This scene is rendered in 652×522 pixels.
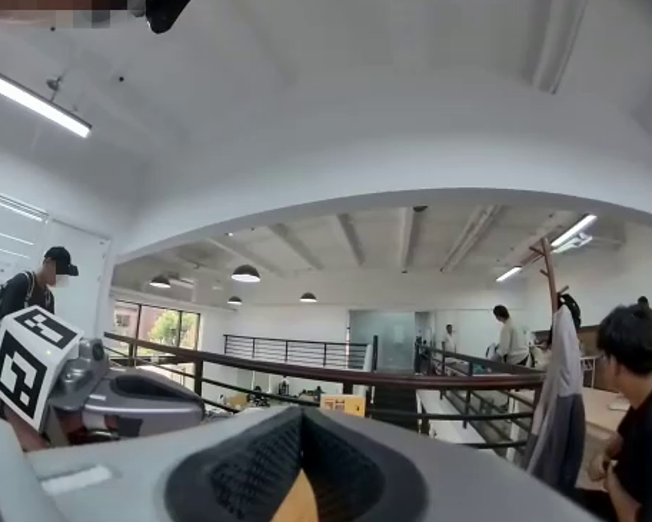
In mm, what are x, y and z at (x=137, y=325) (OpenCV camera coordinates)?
(-5339, 1639, 4600)

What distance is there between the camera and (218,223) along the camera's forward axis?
184.9 centimetres

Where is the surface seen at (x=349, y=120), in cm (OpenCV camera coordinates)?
(22.8, -127.8, 184.8)

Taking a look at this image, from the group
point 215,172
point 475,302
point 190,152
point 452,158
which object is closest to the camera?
point 452,158

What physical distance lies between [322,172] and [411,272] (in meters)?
5.40

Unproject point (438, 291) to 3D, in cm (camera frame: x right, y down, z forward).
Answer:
(331.1, 79.7, 598.1)

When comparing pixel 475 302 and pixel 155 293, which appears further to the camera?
pixel 475 302

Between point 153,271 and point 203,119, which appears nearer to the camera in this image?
point 203,119

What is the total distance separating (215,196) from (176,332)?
583.9cm

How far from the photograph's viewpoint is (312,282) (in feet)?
22.29

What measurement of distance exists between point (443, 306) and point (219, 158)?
630.3 centimetres

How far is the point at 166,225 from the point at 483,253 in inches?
261.42

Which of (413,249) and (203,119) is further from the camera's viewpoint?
(413,249)

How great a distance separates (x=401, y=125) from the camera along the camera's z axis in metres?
1.68

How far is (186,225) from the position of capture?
6.562 ft

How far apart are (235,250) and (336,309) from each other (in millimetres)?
3407

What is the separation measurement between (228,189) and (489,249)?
578.7 centimetres

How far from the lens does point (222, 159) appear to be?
2197 mm

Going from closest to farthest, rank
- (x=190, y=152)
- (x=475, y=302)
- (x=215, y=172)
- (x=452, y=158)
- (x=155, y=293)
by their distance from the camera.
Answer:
(x=452, y=158), (x=215, y=172), (x=190, y=152), (x=155, y=293), (x=475, y=302)

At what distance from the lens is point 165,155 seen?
267.3cm

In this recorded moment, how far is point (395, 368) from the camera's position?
19.148ft

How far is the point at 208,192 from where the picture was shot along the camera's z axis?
2065 millimetres

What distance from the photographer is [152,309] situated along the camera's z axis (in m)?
5.01
